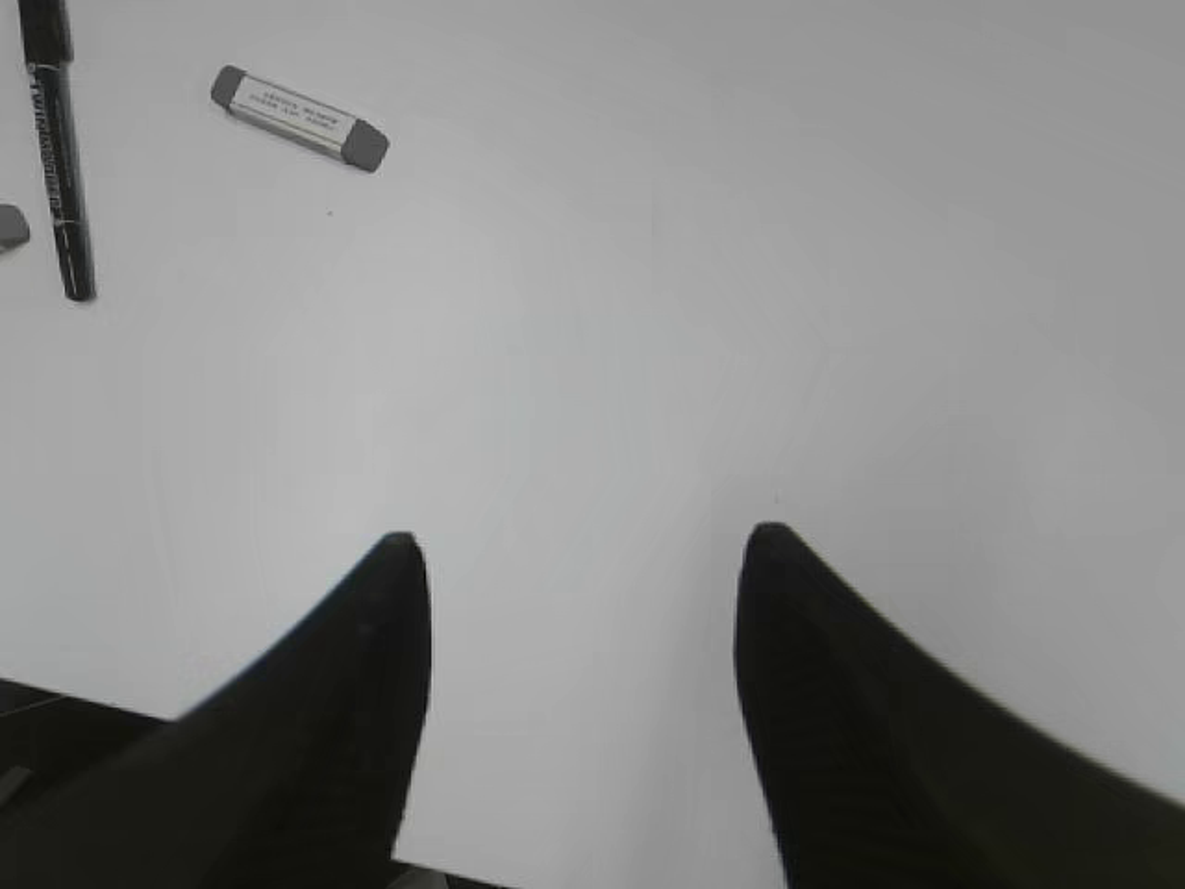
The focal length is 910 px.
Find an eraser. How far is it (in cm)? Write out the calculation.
Location: (323, 128)
Opposite edges: (215, 83), (384, 154)
Span in pixels = sqrt((384 - 215)^2 + (154 - 83)^2) = 183 px
Actual span ≈ 6.6 cm
Depth = focal length * actual span / span in pixels = 910 * 6.6 / 183 = 32.8 cm
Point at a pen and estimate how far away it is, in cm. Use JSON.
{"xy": [67, 236], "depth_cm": 33.0}
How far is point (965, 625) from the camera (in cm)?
31.9
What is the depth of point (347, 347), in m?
0.332
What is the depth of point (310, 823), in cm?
7.2
